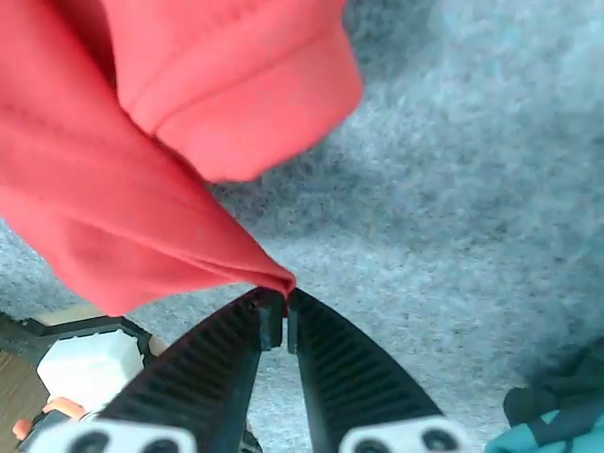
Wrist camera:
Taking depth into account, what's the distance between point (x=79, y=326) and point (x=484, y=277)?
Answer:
0.189 m.
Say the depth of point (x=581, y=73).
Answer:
0.098 m.
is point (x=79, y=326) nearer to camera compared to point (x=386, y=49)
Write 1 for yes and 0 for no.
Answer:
0
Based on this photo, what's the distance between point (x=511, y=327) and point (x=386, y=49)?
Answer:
0.108 m.
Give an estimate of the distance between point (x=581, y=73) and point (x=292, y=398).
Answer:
0.182 m.
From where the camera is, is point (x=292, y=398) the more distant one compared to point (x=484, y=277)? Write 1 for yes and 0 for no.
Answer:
1
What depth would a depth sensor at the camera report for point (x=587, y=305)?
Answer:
0.140 m.
